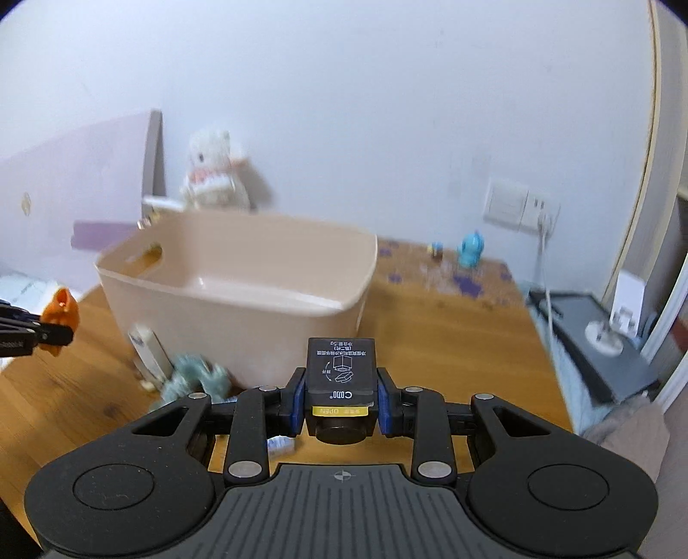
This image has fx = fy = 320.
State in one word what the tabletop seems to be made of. Wood
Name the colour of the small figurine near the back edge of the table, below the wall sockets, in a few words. Bright blue
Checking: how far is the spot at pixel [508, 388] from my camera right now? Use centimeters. about 32.6 centimeters
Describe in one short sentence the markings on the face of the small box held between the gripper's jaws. It has white printed text and a line drawing, with a yellow strip near the bottom.
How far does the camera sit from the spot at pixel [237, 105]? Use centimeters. about 57.1 centimeters
